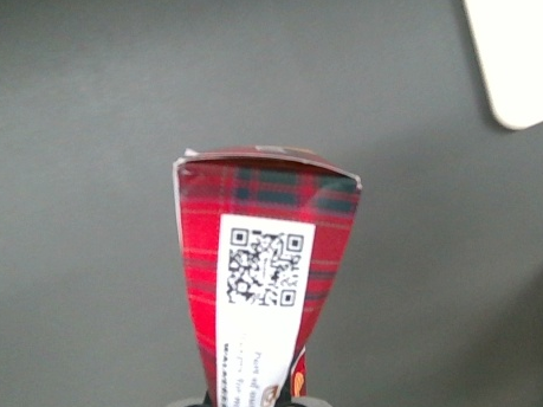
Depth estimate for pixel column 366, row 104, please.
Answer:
Looks like 19.5 inches.
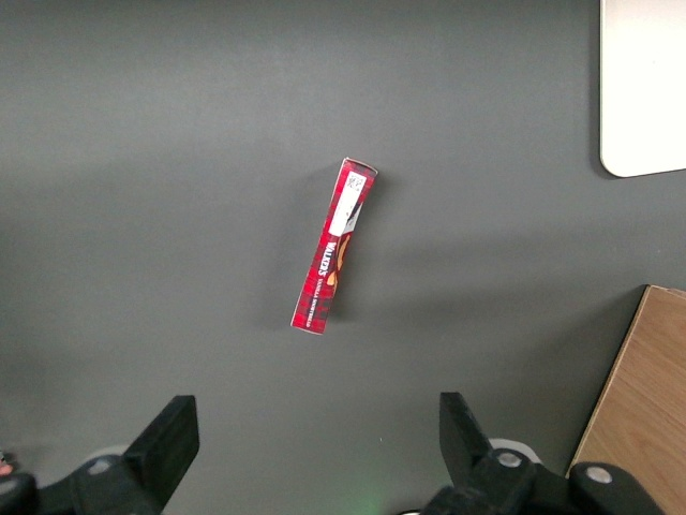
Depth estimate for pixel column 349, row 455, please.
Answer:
Looks like 26.1 inches.
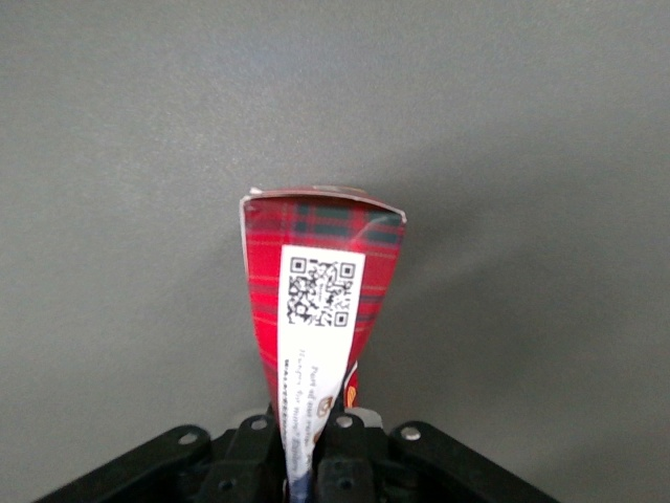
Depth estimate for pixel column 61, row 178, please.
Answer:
Looks like 7.8 inches.
